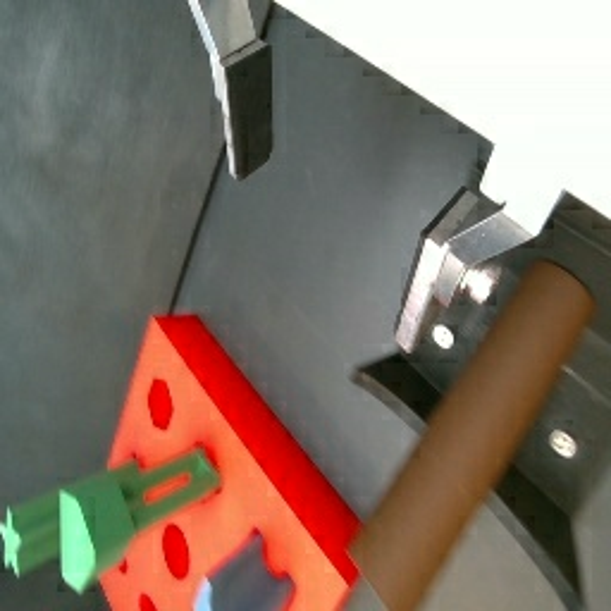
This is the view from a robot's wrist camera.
> Report the depth value at point (287, 574).
approximately 25.6 centimeters
> Report the depth value at point (566, 406).
approximately 20.3 centimeters
> Report the depth value at point (340, 390).
approximately 28.8 centimeters
> Report the depth value at point (299, 552).
approximately 25.1 centimeters
> Report the depth value at point (32, 184).
approximately 32.3 centimeters
